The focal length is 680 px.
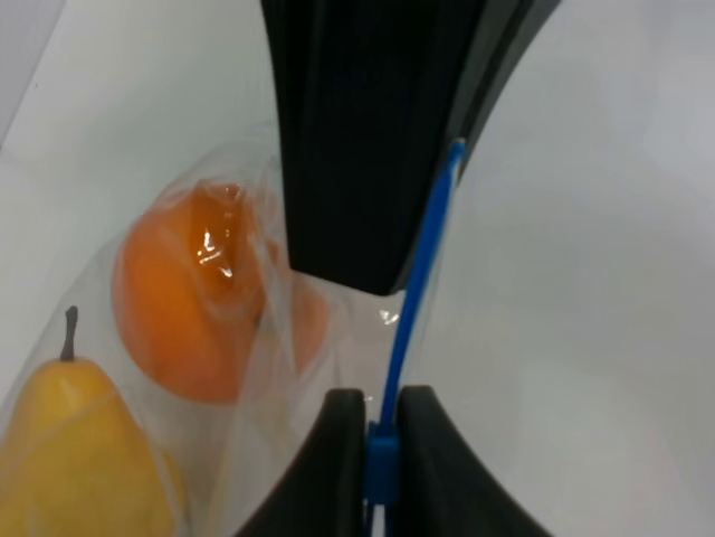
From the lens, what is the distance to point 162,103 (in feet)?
1.195

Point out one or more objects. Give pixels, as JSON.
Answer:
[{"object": "bag", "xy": [273, 324]}]

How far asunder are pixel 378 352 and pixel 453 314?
1.27 inches

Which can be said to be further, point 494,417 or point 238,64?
point 238,64

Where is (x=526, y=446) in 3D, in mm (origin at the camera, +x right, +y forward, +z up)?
(53, 222, -57)

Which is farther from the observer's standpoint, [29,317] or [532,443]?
[29,317]

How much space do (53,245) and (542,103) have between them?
0.257m

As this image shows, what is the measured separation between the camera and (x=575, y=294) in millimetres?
237

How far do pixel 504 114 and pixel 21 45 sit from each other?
0.292 m

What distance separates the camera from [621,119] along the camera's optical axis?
0.836 ft

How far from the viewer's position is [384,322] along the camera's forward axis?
0.865 feet

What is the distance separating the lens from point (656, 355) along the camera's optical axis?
21.9 centimetres

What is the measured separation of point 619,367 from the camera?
0.728 feet

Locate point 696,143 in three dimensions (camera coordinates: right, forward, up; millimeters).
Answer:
(116, 239, 45)

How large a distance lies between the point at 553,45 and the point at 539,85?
1.9cm

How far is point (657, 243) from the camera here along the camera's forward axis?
23.3cm

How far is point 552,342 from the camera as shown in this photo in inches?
9.20
